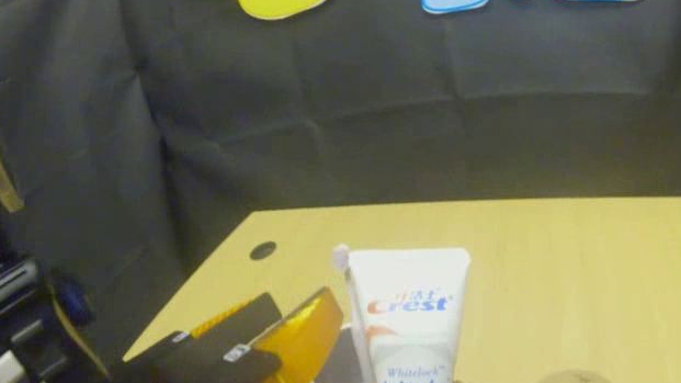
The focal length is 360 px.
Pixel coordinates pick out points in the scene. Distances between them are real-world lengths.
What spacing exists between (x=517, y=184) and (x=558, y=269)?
0.269 metres

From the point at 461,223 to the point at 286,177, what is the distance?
43.0 centimetres

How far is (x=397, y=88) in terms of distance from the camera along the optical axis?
1.918ft

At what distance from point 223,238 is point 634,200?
0.953m

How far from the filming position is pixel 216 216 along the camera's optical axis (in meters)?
0.930

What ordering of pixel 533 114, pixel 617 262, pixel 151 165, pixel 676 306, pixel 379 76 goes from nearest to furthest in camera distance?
pixel 676 306 < pixel 617 262 < pixel 533 114 < pixel 379 76 < pixel 151 165

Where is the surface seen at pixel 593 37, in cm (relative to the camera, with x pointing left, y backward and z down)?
(-35.0, -37.9, -28.3)

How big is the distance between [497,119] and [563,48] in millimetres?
175

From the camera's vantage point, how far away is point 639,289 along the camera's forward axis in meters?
0.247

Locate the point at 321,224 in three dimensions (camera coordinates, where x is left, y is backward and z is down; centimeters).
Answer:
(3.2, -59.6, 6.2)

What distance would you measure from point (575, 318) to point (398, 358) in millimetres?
251

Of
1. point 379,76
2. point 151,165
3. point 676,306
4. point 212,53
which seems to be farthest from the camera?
point 151,165

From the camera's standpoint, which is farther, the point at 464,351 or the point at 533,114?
the point at 533,114

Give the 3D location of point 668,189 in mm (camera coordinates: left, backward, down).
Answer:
(-538, -402, -31)

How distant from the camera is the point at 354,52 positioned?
58.6cm

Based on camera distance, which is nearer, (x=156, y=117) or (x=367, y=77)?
(x=367, y=77)

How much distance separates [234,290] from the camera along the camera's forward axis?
19.44 inches

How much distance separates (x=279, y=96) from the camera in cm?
69.3

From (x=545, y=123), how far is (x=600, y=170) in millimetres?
131

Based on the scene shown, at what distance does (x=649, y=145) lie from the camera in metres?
0.397

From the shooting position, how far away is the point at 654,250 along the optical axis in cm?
28.5

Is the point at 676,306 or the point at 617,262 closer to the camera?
the point at 676,306

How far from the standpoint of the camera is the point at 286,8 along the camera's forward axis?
59.8 cm
